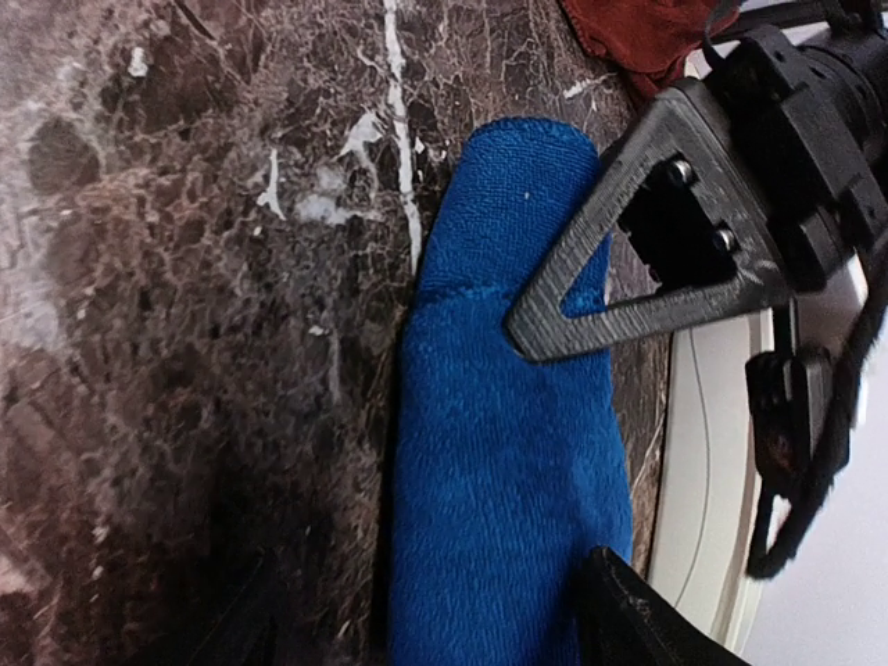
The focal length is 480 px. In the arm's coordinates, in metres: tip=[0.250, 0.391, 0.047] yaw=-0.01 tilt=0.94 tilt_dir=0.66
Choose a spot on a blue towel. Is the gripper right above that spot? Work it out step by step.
Blue towel: at (509, 468)
Going straight down, the gripper lands at: (432, 575)
Offset right in the image ≈ 0.014 m
Offset up in the image ≈ 0.024 m
Image right, in the arm's axes = (cos(yaw), sin(yaw)) = (cos(-0.01), sin(-0.01)) = (1.000, -0.010)
Image up, in the arm's axes = (-sin(yaw), cos(yaw)) = (0.010, 1.000)
Move = offset right × image right + offset up × image up = 0.014 × (1.000, -0.010) + 0.024 × (0.010, 1.000) = (0.014, 0.024) m
Target = tip + move = (0.250, 0.391) + (0.014, 0.024) = (0.264, 0.415) m
Distance to move = √(0.014² + 0.024²) = 0.028 m
Lined up (within 0.02 m)? 0.028 ≥ 0.02, so no
